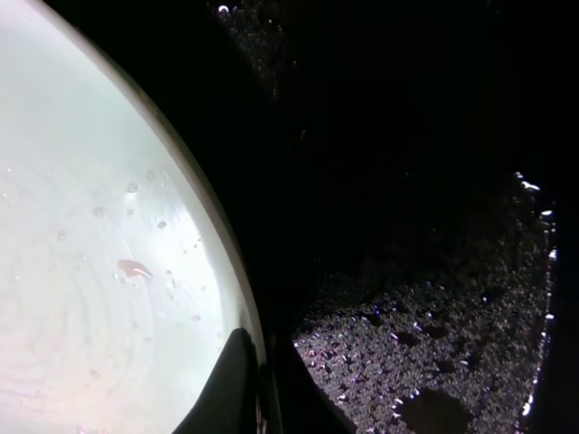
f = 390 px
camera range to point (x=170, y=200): 10.1 centimetres.
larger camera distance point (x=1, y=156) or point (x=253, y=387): Point (x=1, y=156).
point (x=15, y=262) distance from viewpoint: 11.6 centimetres.
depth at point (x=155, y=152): 9.9 centimetres.
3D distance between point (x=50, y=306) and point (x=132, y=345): 3.0 centimetres.
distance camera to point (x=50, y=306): 11.9 centimetres.
